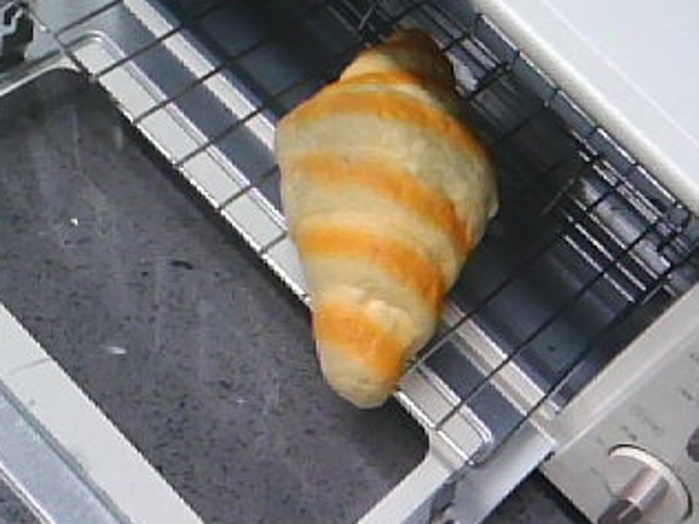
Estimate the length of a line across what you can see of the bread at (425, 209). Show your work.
Physical span ≈ 7.5 cm
Edges: (296, 240), (496, 193)
Span in pixels = √((496 - 296)² + (240 - 193)²) = 205 px
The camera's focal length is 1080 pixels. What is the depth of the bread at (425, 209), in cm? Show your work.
Depth = focal length × physical span / span in pixels = 1080 × 7.5 / 205 = 39.5 cm
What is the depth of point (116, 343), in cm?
43.7
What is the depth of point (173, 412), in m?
0.433
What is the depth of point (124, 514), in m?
0.374
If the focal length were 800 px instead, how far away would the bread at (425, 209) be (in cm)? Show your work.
Depth = focal length × physical span / span in pixels = 800 × 7.5 / 205 = 29.3 cm
